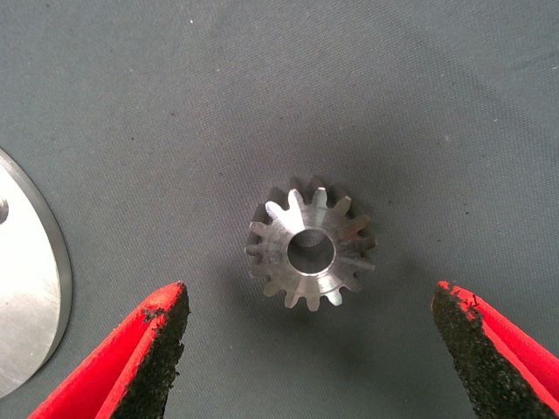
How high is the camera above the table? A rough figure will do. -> 123 mm
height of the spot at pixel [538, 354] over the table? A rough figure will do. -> 64 mm
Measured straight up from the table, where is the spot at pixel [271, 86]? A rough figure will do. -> 0 mm
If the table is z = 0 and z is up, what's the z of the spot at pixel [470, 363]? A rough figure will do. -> 54 mm
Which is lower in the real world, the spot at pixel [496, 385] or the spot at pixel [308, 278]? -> The spot at pixel [308, 278]
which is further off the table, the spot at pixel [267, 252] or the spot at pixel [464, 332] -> The spot at pixel [464, 332]
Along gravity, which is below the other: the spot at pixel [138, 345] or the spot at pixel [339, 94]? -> The spot at pixel [339, 94]
